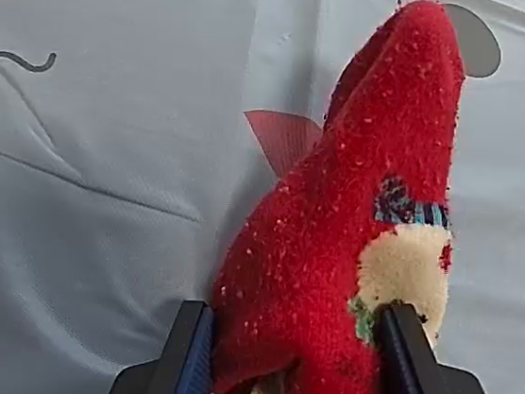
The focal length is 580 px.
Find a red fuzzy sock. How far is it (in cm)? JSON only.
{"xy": [356, 223], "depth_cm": 11.0}
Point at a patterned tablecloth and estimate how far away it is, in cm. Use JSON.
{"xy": [25, 72], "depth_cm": 13.8}
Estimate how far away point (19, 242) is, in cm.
11.8
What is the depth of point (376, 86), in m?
0.115
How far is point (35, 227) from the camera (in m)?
0.121
